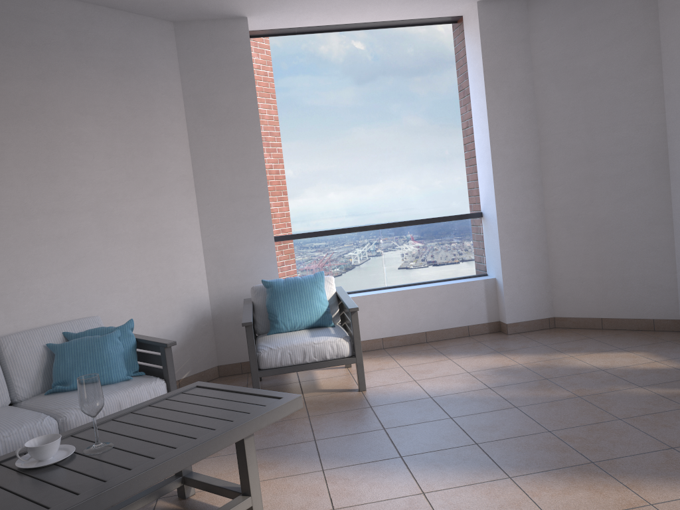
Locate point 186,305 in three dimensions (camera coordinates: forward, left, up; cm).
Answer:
(468, 122, -40)

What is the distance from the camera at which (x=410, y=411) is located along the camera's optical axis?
3.60m

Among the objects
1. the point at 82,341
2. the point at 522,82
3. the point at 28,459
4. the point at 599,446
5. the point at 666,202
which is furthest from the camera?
the point at 522,82

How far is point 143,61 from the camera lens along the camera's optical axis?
4458mm

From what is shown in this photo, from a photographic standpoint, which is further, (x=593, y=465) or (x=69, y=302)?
(x=69, y=302)

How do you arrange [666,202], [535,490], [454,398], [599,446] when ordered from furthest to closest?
[666,202]
[454,398]
[599,446]
[535,490]

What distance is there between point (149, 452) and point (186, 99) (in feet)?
10.8

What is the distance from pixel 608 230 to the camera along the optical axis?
194 inches

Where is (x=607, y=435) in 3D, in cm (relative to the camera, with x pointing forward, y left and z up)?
(295, -134, -90)

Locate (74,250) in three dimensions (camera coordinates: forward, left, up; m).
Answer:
(3.96, 1.78, 0.03)

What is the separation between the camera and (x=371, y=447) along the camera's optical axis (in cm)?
313

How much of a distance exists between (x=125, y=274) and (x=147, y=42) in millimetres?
1782

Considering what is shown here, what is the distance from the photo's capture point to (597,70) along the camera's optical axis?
4.82 meters

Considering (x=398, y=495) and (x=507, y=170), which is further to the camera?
(x=507, y=170)

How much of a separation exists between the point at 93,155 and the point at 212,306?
4.94 ft

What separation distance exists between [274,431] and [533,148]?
3328 mm

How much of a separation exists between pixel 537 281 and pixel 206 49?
3447 millimetres

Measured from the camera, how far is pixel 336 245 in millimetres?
5331

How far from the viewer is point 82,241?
401cm

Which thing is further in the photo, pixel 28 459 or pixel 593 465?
pixel 593 465

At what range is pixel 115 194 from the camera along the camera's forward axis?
4.22 meters

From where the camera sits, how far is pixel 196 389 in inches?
115

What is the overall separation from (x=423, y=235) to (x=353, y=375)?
1.59 m
